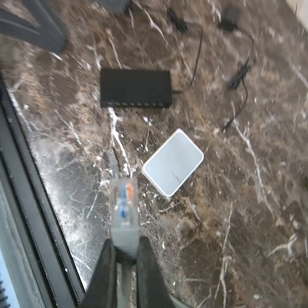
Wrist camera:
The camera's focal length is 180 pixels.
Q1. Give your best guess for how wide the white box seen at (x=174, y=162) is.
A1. 0.071 m.

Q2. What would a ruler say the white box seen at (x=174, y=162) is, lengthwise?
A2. 0.108 m.

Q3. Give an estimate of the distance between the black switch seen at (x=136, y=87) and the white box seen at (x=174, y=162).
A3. 0.151 m.

